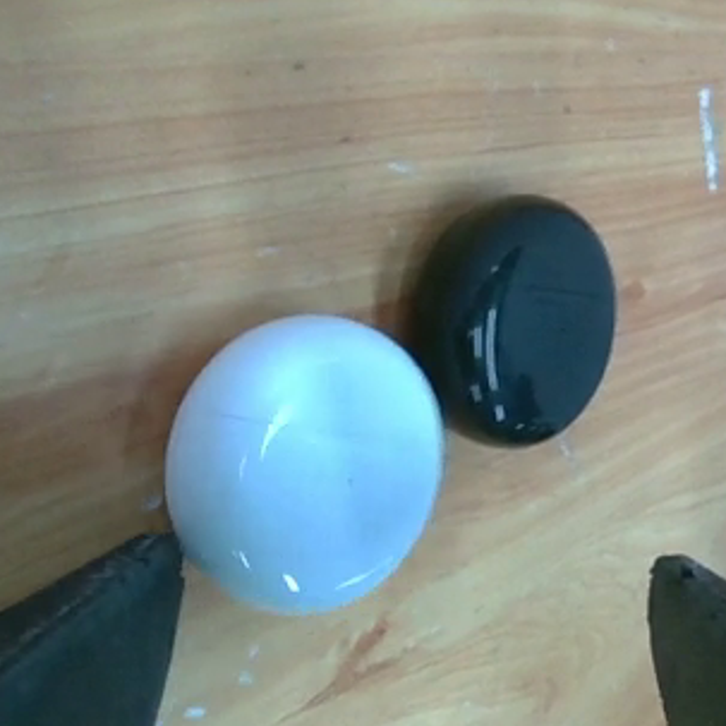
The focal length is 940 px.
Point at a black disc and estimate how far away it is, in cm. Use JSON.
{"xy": [513, 293], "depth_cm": 16.8}
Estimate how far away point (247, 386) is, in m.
0.138
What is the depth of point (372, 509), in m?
0.155
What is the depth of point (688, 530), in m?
0.269
